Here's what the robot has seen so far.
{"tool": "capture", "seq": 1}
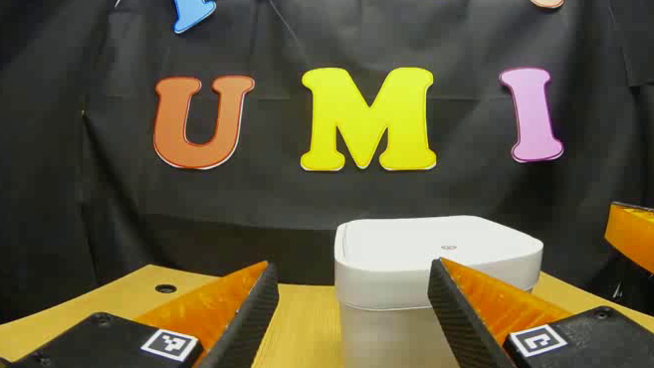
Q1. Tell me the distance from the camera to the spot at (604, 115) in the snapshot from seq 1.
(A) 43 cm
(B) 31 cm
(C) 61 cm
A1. C

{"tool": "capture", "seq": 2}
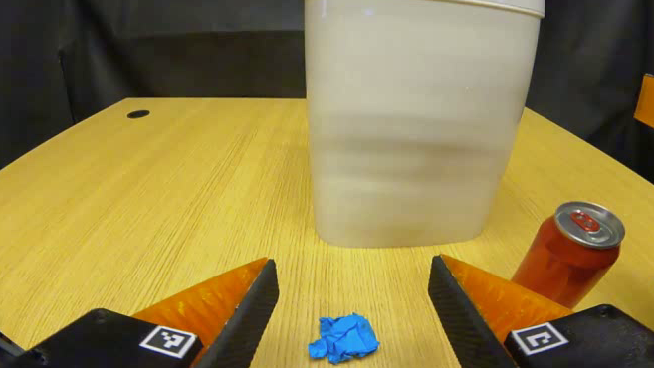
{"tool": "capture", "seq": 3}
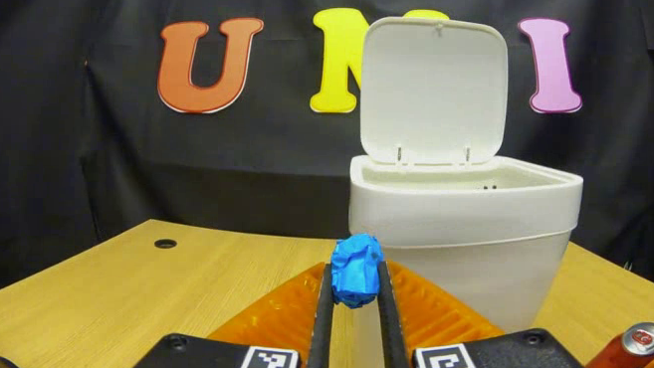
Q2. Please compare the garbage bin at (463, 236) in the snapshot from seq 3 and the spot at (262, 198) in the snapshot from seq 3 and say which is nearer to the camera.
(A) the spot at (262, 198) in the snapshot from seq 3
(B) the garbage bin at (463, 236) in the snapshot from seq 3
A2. B

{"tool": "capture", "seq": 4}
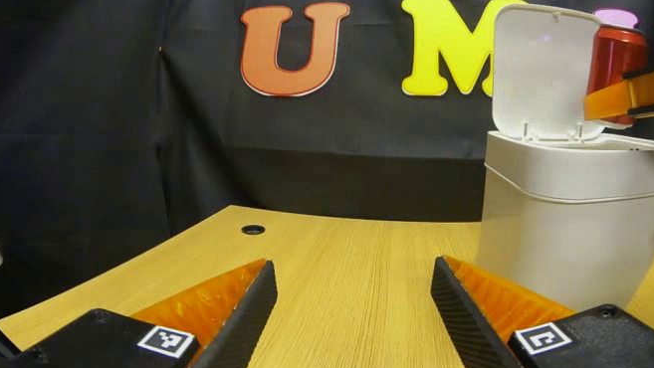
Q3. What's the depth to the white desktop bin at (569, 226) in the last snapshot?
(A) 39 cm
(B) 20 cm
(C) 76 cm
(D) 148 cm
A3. B

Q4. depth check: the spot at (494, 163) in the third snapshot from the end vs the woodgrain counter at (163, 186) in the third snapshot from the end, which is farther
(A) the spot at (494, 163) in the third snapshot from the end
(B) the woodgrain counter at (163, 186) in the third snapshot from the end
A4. B

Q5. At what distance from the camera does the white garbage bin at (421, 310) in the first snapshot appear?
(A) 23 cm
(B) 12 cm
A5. A

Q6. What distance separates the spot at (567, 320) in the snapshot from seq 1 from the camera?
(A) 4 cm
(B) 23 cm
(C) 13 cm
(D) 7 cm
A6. D

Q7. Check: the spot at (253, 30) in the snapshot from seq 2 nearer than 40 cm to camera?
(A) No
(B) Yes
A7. A

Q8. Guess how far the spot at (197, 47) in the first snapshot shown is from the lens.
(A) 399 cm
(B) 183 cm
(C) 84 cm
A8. C

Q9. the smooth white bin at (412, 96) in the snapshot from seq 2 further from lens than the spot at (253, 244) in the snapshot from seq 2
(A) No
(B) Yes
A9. A

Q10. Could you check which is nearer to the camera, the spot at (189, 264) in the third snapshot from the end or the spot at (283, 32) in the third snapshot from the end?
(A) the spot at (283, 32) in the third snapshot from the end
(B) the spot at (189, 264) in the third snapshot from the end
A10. B

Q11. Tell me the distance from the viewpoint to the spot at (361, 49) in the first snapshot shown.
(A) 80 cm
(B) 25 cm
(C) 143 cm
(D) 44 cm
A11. A

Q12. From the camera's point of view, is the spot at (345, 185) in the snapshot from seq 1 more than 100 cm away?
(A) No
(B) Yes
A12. A

